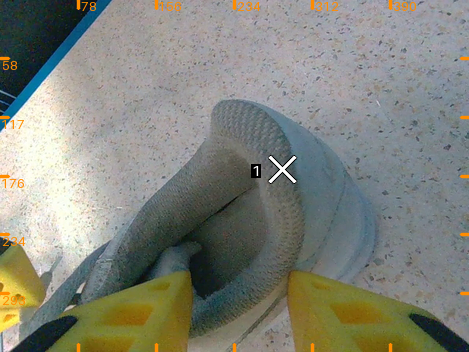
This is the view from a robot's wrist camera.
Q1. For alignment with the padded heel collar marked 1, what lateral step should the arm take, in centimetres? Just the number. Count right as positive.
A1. 1.2

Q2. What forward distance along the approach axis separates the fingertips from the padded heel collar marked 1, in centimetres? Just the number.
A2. 0.5

